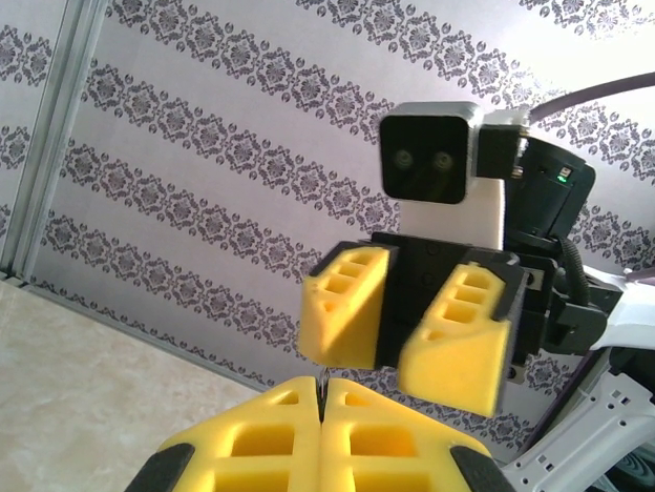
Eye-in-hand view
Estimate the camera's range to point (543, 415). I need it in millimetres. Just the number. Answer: 785
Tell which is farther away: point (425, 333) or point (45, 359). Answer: point (45, 359)
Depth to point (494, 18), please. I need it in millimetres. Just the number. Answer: 614
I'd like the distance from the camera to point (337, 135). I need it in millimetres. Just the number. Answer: 663
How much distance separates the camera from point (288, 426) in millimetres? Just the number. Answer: 71
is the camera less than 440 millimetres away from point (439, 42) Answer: nope
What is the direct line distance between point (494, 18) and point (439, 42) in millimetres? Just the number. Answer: 86
